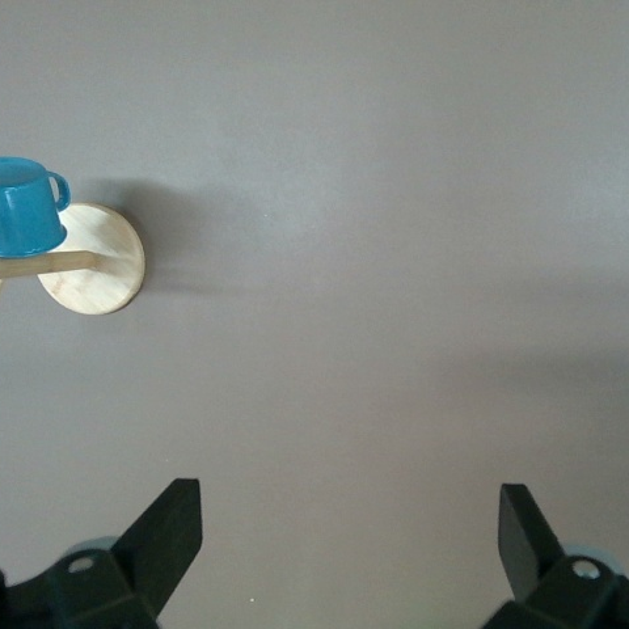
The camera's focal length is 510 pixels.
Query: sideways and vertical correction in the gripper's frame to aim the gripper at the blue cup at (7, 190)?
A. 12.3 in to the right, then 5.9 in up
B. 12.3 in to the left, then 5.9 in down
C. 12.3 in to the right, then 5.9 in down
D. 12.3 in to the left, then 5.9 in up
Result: D
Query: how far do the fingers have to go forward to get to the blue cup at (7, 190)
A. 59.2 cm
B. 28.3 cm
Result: B
